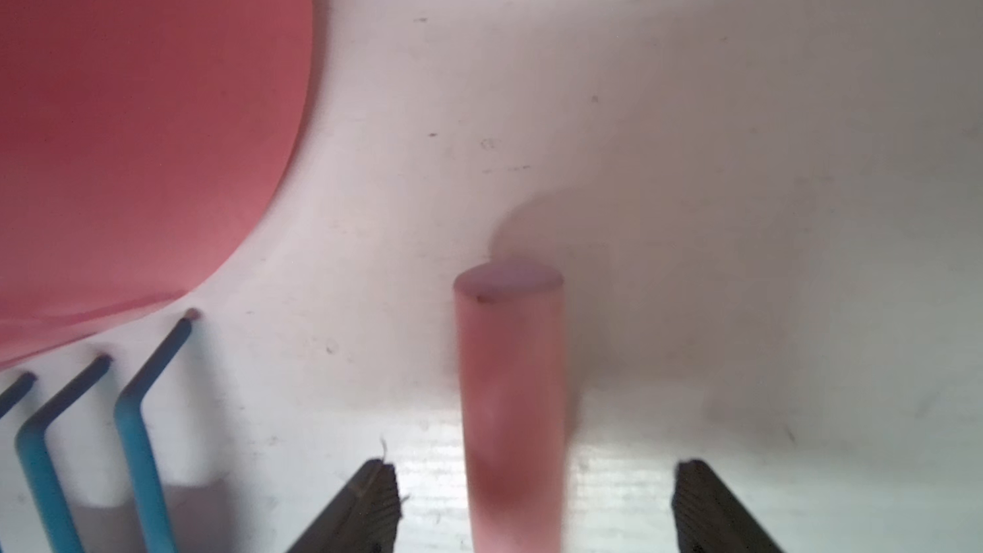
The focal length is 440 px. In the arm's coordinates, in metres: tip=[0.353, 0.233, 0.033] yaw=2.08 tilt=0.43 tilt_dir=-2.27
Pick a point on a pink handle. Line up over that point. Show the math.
Pink handle: pixel (510, 385)
Spot straight below the gripper: (540, 479)
Gap right in the image ~ -0.006 m
Gap up in the image ~ 0.020 m
Image right, in the arm's axes = (cos(yaw), sin(yaw)) = (cos(2.08), sin(2.08)) = (-0.487, 0.873)
Image up, in the arm's axes = (-sin(yaw), cos(yaw)) = (-0.873, -0.487)
Move = gap right * image right + gap up * image up = -0.006 * (-0.487, 0.873) + 0.020 * (-0.873, -0.487) = (-0.015, -0.015) m
Goal = tip + move = (0.353, 0.233) + (-0.015, -0.015) = (0.338, 0.218) m
Length of the move = sqrt((-0.015)**2 + (-0.015)**2) = 0.021 m
Already lined up (within 0.02 m)? 0.021 >= 0.02, so no
